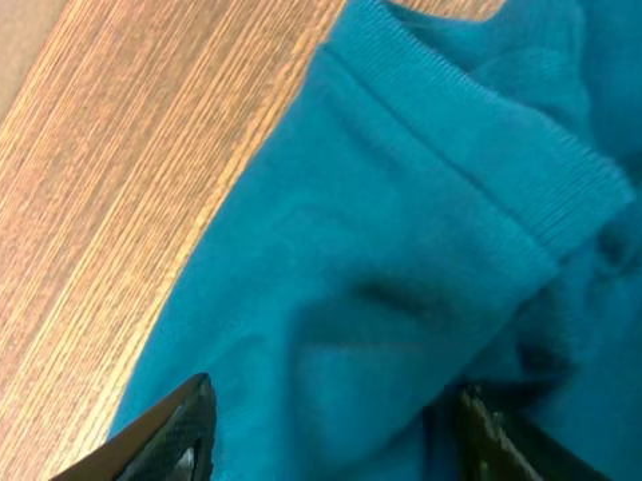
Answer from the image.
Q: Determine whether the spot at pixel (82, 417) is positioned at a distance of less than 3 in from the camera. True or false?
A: false
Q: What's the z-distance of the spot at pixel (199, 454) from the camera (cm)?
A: It's about 8.6 cm away.
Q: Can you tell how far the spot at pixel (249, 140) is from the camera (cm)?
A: 15.2 cm from the camera.
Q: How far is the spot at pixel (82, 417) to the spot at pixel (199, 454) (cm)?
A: Approximately 10.0 cm.
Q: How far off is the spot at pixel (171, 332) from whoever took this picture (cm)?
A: The spot at pixel (171, 332) sits about 13.1 cm away.
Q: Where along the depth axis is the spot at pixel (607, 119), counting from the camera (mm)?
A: Maybe 98 mm.
